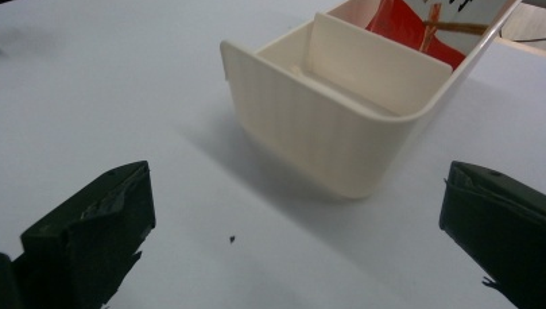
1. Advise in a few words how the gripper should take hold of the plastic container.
Pinch its thin rim gently.
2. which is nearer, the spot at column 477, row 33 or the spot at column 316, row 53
The spot at column 477, row 33.
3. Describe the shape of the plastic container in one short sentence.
It is an open-topped box with rounded corners and walls that taper towards the base.
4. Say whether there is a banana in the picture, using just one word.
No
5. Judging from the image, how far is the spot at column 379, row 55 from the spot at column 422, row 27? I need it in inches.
1.6 inches.
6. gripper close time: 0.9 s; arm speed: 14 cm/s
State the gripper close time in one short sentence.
The gripper close time is 0.9 s.
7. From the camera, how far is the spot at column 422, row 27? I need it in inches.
9.3 inches.
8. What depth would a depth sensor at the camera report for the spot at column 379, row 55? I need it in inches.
9.5 inches.
